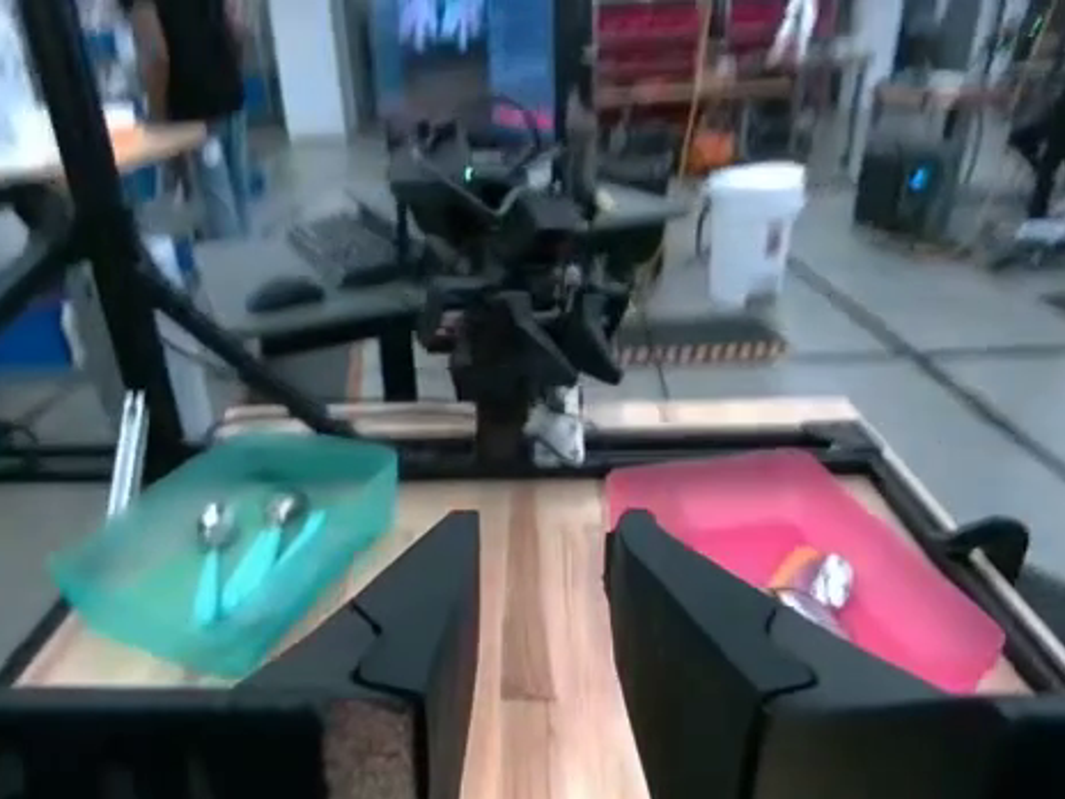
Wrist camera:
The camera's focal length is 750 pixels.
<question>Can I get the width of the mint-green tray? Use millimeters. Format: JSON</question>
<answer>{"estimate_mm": 279}</answer>
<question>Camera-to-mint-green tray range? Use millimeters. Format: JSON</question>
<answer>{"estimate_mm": 661}</answer>
